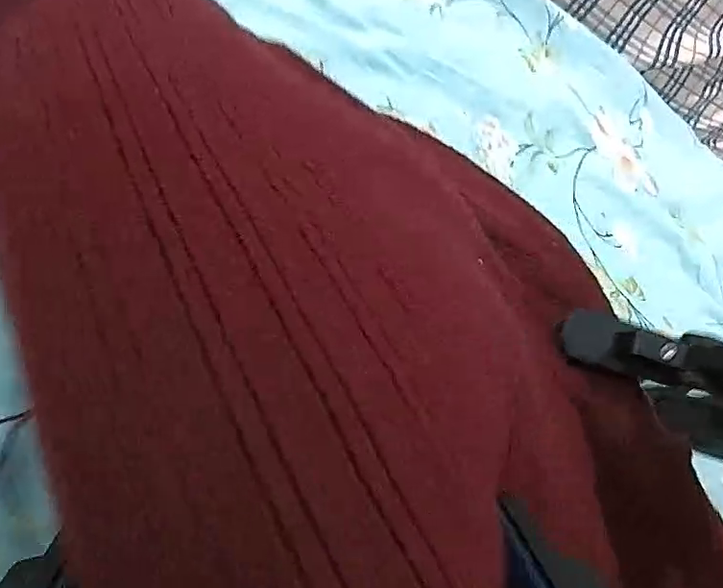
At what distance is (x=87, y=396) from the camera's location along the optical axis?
0.089m

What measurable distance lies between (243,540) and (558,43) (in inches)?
23.81

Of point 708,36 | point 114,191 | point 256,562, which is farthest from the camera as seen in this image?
point 708,36

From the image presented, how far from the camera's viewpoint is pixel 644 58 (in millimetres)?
660

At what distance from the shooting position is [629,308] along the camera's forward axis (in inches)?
15.51

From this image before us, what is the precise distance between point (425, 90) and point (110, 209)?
0.318 metres

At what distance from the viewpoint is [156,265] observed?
9.9cm

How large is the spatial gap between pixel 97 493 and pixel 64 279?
0.039m

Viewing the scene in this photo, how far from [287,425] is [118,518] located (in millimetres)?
31

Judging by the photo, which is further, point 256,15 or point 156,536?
point 256,15

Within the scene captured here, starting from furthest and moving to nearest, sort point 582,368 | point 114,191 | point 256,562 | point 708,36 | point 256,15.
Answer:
point 708,36
point 256,15
point 582,368
point 114,191
point 256,562

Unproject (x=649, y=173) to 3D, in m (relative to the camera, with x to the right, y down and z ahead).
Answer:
(0.303, -0.130, 0.563)

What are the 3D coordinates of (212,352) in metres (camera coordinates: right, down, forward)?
(-0.024, 0.009, 0.093)

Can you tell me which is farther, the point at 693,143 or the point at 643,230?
the point at 693,143

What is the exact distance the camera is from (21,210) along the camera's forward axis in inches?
4.09

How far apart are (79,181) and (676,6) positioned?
0.770 m

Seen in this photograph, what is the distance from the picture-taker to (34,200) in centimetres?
10.4

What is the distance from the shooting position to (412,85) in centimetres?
37.3

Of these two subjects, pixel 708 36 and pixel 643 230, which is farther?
pixel 708 36

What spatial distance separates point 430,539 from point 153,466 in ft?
0.148

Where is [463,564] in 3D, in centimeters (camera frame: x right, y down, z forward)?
(1.7, 4.3, 8.9)

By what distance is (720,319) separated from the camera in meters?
0.486

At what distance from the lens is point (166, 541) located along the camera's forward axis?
8.0 centimetres
